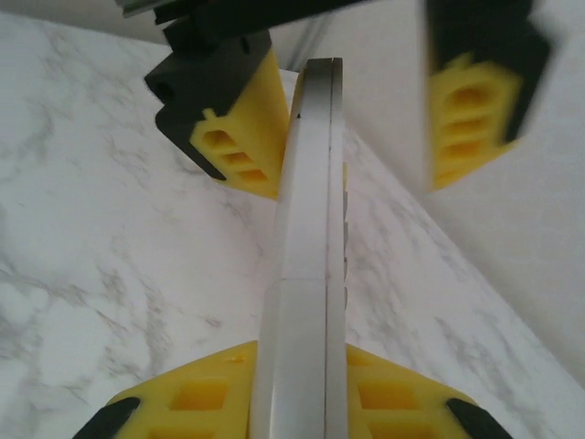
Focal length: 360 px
depth from camera for the spot at 413,239
Use centimeters. Number only.
52.2

Straight-line distance, the spot at 418,226 to the remote at pixel 306,228? Use centimeters. Number only.
51.1

Check whether the distance from the camera to the remote at pixel 306,228 exceeds 20 centimetres.
no

Please compare the spot at 418,226 and the spot at 484,382 and say which is nearer to the camera.
spot at 484,382

